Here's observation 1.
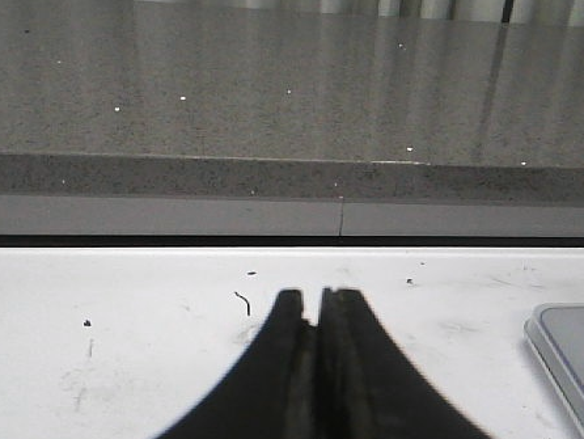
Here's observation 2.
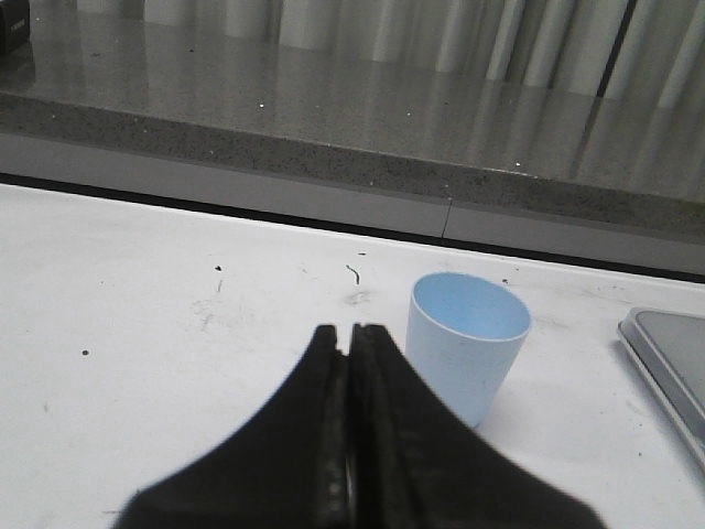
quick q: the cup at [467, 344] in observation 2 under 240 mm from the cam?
No
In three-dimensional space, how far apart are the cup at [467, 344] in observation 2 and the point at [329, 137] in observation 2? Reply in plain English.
The distance from the cup at [467, 344] in observation 2 to the point at [329, 137] in observation 2 is 326 mm.
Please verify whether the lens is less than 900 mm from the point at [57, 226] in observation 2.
Yes
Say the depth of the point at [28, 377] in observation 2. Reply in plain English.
The point at [28, 377] in observation 2 has a depth from the camera of 338 mm.
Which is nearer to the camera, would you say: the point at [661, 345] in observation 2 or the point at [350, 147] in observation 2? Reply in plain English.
Measured from the camera, the closer of the point at [661, 345] in observation 2 and the point at [350, 147] in observation 2 is the point at [661, 345] in observation 2.
